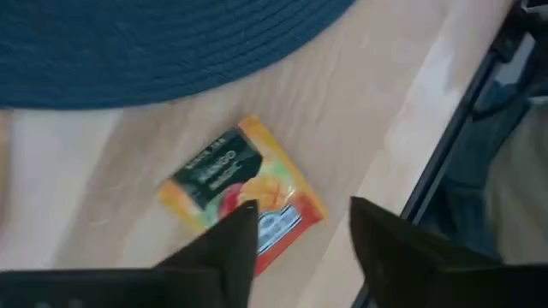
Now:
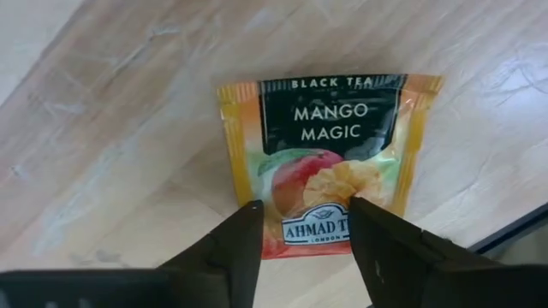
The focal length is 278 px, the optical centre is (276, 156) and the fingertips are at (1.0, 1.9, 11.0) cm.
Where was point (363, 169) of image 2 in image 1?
[262, 179]
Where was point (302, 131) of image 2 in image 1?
[210, 186]
